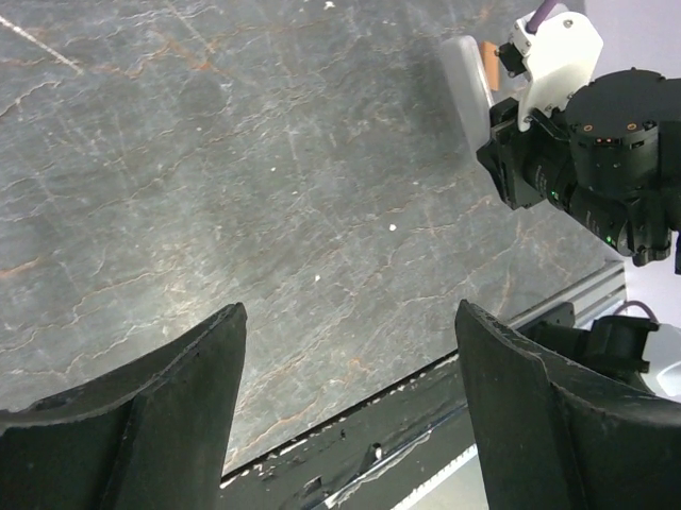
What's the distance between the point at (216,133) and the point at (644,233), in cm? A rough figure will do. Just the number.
30
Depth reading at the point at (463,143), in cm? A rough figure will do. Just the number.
50
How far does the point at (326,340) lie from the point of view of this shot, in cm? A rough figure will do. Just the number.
40
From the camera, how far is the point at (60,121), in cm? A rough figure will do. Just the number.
28
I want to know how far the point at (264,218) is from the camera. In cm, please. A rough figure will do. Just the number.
36
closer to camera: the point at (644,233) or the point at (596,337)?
point at (644,233)
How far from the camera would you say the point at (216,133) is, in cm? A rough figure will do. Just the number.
33
